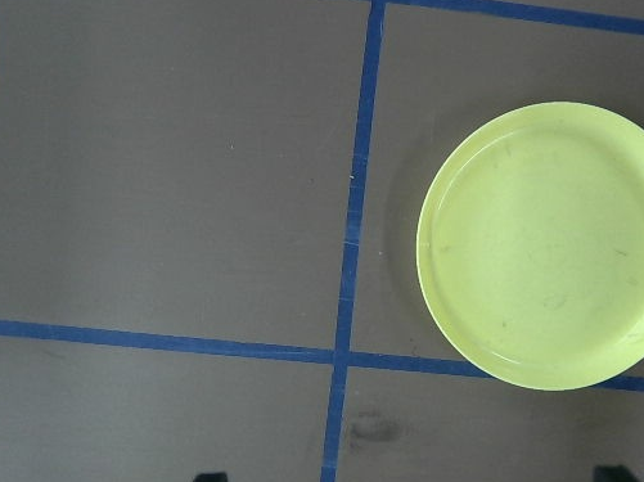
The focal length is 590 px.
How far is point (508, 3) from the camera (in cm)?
38.3
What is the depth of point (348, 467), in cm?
40.1
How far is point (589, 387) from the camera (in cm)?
40.6
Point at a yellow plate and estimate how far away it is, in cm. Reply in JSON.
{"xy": [557, 244], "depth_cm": 39.4}
